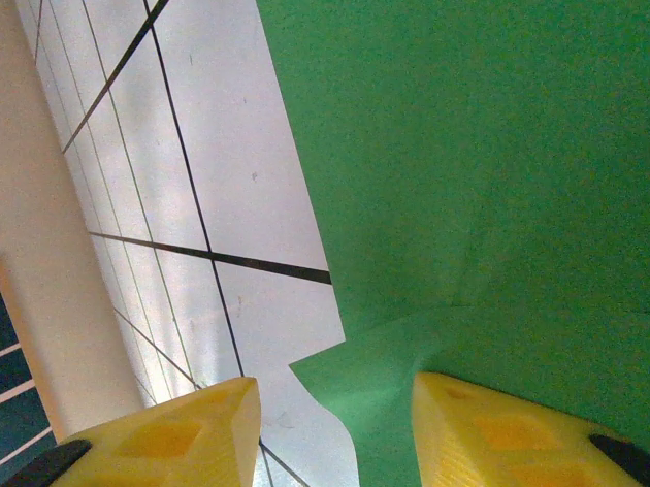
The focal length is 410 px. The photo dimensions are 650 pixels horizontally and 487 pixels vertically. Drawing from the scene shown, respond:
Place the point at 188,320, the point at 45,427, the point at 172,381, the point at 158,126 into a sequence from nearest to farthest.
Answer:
the point at 158,126 → the point at 188,320 → the point at 172,381 → the point at 45,427

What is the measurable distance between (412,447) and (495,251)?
0.183ft

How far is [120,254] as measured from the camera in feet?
1.23

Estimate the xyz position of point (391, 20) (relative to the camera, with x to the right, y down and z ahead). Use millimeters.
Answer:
(12, -41, 75)

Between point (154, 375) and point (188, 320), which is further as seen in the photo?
point (154, 375)

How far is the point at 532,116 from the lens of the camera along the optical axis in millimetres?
60

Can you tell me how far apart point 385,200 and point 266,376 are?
11.3cm

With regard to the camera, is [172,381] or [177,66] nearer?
[177,66]

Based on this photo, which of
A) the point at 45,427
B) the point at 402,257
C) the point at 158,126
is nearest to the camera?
the point at 402,257

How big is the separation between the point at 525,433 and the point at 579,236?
0.114 ft

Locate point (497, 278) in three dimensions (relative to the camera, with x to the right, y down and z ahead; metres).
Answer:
(0.031, 0.006, 0.073)

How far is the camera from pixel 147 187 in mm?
238

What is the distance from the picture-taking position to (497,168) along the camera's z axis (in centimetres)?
6.7

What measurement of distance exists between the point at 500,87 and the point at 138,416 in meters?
0.08

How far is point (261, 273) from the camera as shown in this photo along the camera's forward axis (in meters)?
0.15

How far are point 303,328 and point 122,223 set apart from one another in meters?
0.25

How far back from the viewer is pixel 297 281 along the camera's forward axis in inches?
5.11

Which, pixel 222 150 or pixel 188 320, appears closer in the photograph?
pixel 222 150

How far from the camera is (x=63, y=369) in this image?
1.803ft

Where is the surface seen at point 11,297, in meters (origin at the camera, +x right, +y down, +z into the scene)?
(-0.398, 0.069, 0.513)

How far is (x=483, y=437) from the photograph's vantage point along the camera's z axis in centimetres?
6.3

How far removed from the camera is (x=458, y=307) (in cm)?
8.1

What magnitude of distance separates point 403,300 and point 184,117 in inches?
4.82
